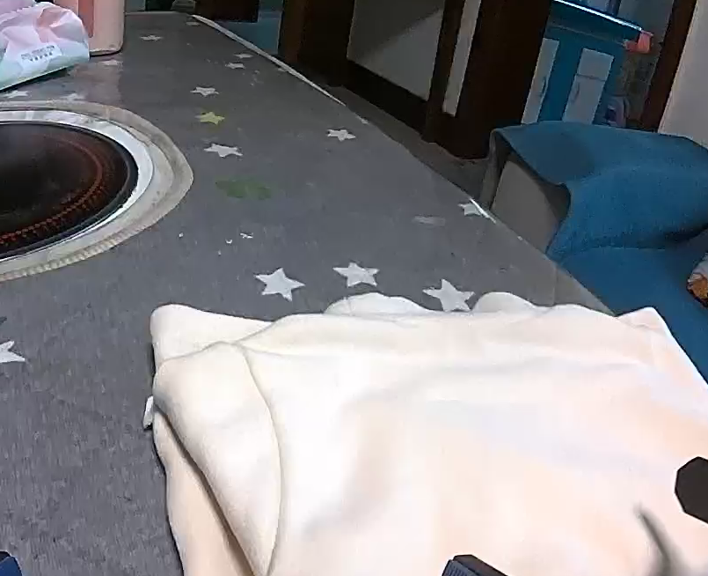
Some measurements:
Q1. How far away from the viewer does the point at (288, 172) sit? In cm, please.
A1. 45.1

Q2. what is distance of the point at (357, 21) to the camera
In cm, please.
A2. 296.0

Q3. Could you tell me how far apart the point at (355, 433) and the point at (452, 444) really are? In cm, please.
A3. 3.4

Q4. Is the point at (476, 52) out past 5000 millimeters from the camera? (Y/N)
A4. N

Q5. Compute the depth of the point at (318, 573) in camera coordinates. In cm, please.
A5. 15.9

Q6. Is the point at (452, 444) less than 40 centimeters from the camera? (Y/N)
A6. Y

